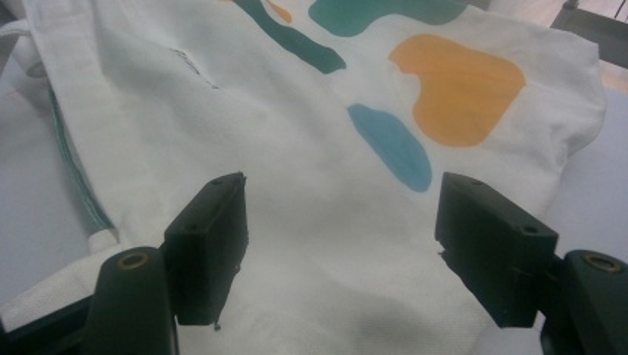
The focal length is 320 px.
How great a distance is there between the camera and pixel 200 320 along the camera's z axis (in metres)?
0.071

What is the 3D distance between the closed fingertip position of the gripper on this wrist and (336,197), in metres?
0.044

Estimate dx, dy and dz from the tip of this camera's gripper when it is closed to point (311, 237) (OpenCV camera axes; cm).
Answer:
(-1.0, 2.1, 3.6)

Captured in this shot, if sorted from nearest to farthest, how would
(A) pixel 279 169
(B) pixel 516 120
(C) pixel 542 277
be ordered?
(C) pixel 542 277 → (A) pixel 279 169 → (B) pixel 516 120

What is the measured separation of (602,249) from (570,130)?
74mm

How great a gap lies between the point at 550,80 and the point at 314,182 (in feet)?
0.658

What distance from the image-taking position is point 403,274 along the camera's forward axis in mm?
148

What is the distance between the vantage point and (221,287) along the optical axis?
0.249ft

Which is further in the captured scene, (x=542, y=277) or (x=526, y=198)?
(x=526, y=198)

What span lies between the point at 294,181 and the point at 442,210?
0.076 metres

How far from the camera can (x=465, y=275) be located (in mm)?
85

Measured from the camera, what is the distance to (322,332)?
11.8 centimetres

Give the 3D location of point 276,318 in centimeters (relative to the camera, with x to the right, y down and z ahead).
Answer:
(-1.4, 5.3, 11.9)

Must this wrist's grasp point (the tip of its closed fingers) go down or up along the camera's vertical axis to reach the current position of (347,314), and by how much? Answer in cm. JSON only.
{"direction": "down", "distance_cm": 4.7}

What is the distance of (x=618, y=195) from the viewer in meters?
0.221

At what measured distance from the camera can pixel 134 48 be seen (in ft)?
0.580

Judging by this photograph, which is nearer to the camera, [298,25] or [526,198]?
[526,198]

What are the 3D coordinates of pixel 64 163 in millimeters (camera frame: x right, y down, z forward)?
(-154, -8, 197)

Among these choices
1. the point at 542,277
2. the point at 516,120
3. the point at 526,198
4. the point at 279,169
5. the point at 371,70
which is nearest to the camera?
the point at 542,277

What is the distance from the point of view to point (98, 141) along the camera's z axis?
0.515ft

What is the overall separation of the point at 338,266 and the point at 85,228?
0.442 feet

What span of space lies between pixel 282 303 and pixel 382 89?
0.553 feet

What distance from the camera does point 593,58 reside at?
0.227 meters

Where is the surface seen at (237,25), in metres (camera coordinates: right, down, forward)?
(-0.043, -0.086, 0.182)

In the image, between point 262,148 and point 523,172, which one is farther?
point 523,172

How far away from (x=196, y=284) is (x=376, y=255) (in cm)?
10.1

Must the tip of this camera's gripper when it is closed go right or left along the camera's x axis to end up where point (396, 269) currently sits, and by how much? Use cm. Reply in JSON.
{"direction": "right", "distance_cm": 3.0}
